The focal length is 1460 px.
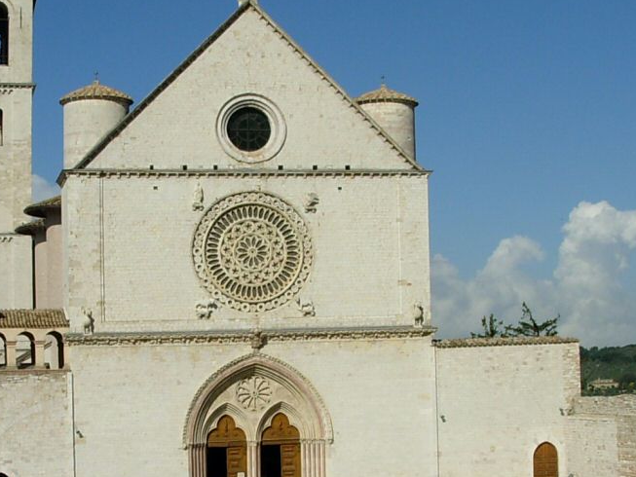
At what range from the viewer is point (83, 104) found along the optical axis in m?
41.8

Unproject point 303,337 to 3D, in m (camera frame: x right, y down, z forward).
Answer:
(-0.42, 2.81, 41.37)

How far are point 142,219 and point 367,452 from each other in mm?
9167

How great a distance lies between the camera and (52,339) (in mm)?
42212

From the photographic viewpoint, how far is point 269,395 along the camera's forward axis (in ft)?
136

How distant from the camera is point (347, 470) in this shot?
41.2 meters

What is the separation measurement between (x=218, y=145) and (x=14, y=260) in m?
14.8

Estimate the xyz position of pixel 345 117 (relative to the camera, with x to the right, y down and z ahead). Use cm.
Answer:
(78, -348, 4235)

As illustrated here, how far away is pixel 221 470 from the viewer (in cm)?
4158

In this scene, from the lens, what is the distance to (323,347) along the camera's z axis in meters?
41.5

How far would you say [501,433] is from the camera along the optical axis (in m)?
42.2

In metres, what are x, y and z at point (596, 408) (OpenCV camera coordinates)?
(8.11, 4.95, 42.33)

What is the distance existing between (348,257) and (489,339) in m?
4.76

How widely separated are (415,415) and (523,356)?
3700 mm

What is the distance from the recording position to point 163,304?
4067 centimetres

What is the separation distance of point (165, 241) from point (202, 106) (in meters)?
3.94

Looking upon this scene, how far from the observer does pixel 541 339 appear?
42.6 metres

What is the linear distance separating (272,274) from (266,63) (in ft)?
19.6
